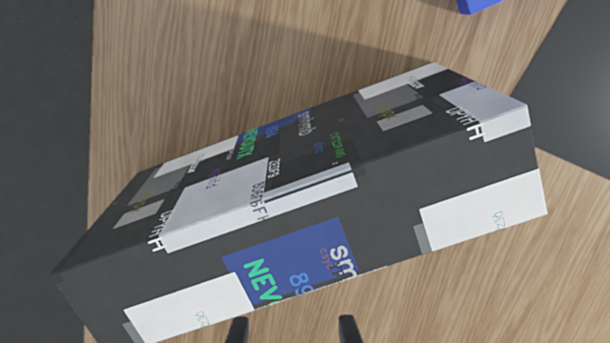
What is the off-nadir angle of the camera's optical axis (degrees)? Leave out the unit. 22
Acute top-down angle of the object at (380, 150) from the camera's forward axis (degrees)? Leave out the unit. 74
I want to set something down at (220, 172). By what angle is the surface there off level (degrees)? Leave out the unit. 90
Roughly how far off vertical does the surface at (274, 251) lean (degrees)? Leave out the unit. 90
